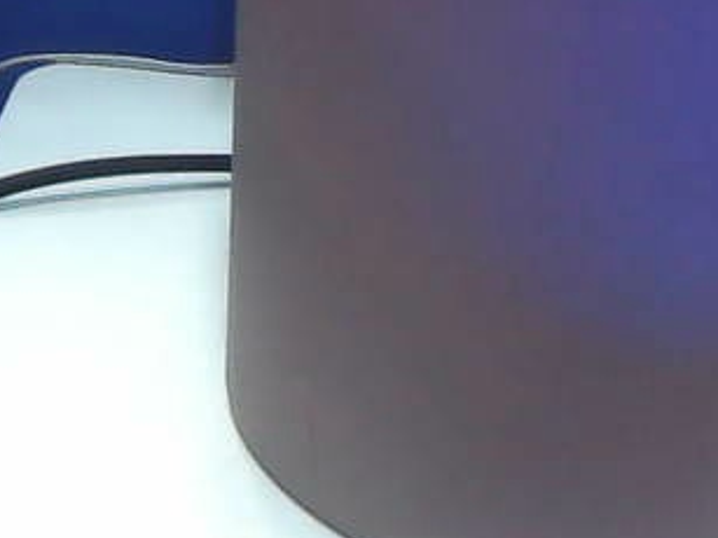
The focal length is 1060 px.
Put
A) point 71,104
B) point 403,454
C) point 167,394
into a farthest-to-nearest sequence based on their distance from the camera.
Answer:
point 71,104 → point 167,394 → point 403,454

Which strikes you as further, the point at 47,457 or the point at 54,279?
the point at 54,279

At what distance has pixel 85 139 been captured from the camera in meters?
0.475

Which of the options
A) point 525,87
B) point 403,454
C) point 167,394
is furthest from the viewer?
point 167,394

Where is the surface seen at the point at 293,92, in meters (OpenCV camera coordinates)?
(-0.014, -0.037, 0.224)

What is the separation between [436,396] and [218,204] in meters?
0.216

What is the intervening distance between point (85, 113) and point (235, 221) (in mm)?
264

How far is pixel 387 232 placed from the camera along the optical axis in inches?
8.58

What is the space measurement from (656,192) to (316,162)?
67mm

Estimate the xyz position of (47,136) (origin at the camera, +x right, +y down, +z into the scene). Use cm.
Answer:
(-14.2, -6.1, 47.3)

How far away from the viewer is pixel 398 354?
0.228 metres

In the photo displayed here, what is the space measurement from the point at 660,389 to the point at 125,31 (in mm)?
451

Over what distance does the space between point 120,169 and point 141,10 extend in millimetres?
195

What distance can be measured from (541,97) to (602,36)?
0.56 inches

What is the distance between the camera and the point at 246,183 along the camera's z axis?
0.252 m

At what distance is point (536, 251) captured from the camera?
205mm

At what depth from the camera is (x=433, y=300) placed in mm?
220

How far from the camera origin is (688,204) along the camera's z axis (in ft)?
0.646

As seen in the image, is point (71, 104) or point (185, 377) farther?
point (71, 104)

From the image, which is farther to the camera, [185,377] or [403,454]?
[185,377]

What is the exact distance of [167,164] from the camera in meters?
0.436

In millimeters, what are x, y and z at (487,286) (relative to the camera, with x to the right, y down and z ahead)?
(25, 3, 212)

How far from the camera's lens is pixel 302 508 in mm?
271
